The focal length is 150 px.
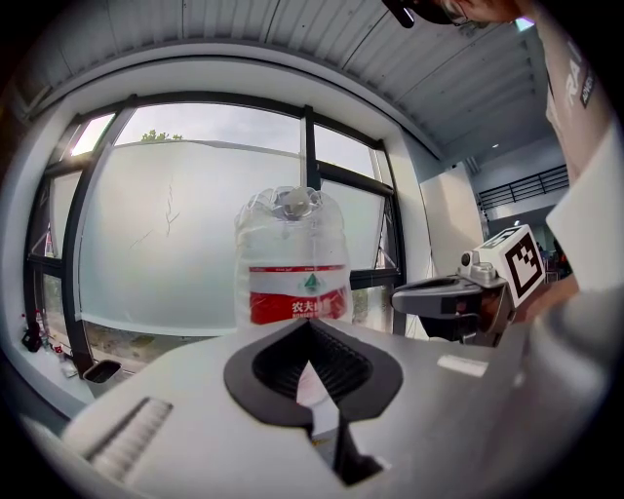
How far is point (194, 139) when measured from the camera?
72.5 centimetres

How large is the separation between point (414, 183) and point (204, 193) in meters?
1.668

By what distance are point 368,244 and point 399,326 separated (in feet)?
2.785

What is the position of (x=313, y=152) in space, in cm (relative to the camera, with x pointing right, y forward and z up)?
(2.4, 98.5, 71.8)

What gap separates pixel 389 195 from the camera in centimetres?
132.5

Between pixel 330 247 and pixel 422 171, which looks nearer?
pixel 330 247

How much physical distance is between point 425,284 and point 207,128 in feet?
4.726

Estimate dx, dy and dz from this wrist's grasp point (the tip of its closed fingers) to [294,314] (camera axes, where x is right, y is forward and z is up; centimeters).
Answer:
(-3.2, 10.5, -4.9)

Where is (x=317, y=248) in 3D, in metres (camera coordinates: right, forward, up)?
(0.012, 0.242, 0.001)

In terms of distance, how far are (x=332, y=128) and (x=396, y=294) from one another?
1.629m

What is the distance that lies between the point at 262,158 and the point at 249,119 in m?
0.430

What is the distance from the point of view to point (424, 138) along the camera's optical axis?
1.378 metres

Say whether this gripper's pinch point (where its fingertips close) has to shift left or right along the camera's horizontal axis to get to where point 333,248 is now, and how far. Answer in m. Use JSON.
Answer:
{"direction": "right", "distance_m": 0.035}

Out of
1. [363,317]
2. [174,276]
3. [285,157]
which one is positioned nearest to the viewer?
[174,276]

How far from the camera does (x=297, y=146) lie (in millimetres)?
1046

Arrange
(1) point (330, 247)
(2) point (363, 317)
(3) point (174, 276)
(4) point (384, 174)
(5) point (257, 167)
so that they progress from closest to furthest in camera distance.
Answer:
(1) point (330, 247) < (3) point (174, 276) < (5) point (257, 167) < (2) point (363, 317) < (4) point (384, 174)

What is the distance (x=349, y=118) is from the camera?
1175mm

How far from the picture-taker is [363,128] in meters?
1.286

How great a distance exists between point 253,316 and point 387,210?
1513 mm

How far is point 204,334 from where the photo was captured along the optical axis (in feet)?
2.173

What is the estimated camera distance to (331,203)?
11.49 inches

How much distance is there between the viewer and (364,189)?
1.237 meters

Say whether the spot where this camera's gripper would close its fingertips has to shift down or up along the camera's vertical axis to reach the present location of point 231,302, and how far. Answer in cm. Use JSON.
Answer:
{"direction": "down", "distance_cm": 25.6}

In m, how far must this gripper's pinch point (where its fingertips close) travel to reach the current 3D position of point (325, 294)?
0.130

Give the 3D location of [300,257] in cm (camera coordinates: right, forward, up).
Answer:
(-1.5, 22.9, -1.5)

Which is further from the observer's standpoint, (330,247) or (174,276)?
(174,276)

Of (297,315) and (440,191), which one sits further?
(440,191)
